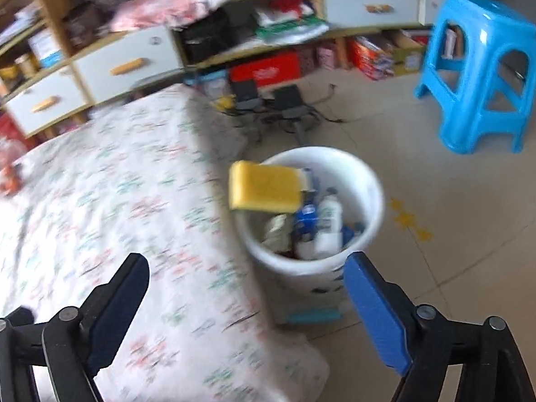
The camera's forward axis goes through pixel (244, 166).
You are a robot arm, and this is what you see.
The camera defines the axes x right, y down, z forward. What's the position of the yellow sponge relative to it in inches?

(1.0, 0.3, 13.8)

